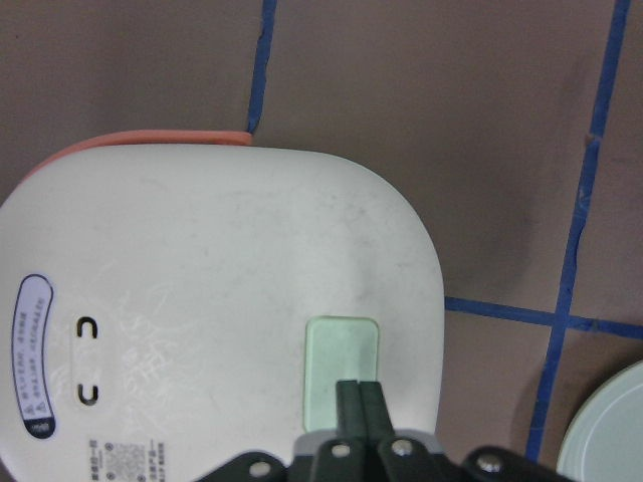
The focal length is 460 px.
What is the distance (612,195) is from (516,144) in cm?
7.7

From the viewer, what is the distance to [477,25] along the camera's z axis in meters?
0.327

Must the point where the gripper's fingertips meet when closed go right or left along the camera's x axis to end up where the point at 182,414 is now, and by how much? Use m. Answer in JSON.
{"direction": "left", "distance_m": 0.064}

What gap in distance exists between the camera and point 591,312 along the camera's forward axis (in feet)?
1.115

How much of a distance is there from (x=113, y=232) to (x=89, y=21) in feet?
0.868

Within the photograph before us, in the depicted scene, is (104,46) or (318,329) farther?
(104,46)

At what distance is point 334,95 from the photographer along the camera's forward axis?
34.0 centimetres

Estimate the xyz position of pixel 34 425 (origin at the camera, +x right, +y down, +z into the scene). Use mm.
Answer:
(-110, 70, 173)

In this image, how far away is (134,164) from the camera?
169mm

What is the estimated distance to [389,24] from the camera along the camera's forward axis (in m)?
0.332

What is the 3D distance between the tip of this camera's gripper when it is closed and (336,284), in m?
0.044

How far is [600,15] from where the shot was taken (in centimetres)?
32.0

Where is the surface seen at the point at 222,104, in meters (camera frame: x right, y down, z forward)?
(-0.078, -0.099, 0.347)

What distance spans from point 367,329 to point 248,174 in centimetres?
6.9

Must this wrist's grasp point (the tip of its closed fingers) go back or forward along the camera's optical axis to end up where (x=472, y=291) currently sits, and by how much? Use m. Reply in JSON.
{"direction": "forward", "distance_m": 0.186}

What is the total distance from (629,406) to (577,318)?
2.76 inches

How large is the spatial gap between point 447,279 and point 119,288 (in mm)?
244

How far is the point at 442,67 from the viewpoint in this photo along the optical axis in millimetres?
332

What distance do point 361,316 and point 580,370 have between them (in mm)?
263

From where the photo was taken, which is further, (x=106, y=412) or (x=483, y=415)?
(x=483, y=415)

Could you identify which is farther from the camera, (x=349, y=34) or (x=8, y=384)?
(x=349, y=34)

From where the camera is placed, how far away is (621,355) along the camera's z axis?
13.43 inches

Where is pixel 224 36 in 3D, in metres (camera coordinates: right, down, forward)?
(-0.076, -0.148, 0.342)

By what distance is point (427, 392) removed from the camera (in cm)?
17.1

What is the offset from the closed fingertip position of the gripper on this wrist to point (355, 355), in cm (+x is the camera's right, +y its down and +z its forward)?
(-0.1, -1.8, 0.4)
